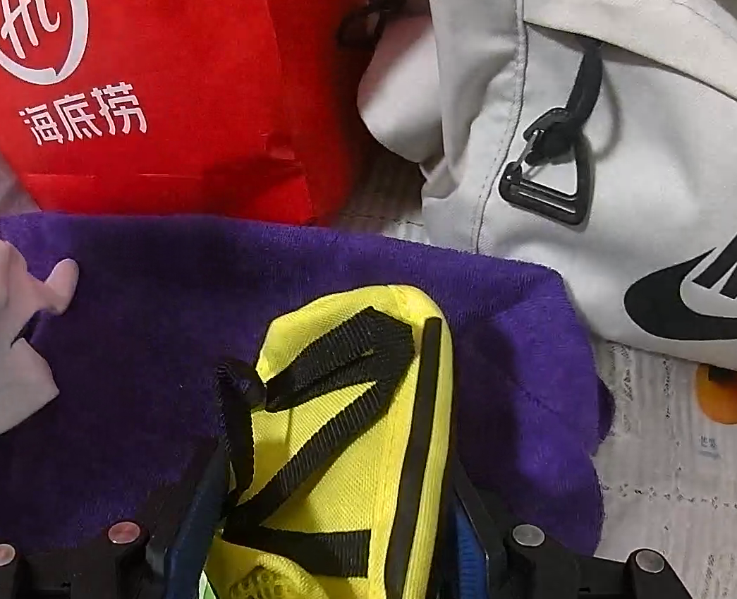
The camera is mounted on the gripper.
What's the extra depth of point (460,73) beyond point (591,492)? ~0.032 m
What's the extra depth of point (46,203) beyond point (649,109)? ~0.120 m
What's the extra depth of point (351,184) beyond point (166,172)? ~0.046 m
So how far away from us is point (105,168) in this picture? ~0.187 m
